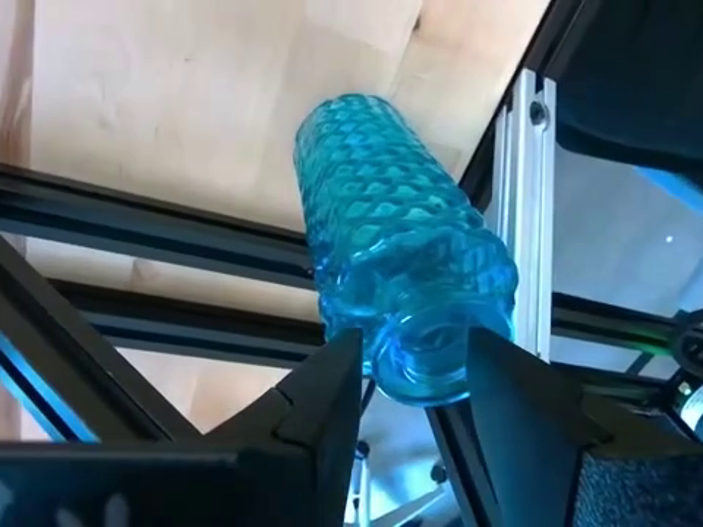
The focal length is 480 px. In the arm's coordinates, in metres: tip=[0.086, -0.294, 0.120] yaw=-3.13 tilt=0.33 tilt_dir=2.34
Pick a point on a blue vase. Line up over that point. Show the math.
Blue vase: pixel (397, 299)
Where the gripper would land: (414, 333)
Error right in the picture ≈ -0.003 m
Error up in the picture ≈ 0.006 m
Picture right, in the arm's axes = (cos(yaw), sin(yaw)) = (cos(-3.13), sin(-3.13)) = (-1.000, -0.012)
Picture up, in the arm's axes = (-sin(yaw), cos(yaw)) = (0.012, -1.000)
Move = error right × picture right + error up × picture up = -0.003 × (-1.000, -0.012) + 0.006 × (0.012, -1.000) = (0.003, -0.006) m
New position = tip + move = (0.086, -0.294) + (0.003, -0.006) = (0.089, -0.300) m
Distance to move = √(0.003² + (-0.006)²) = 0.007 m
Lined up already (within 0.02 m)? 0.007 < 0.02, so yes
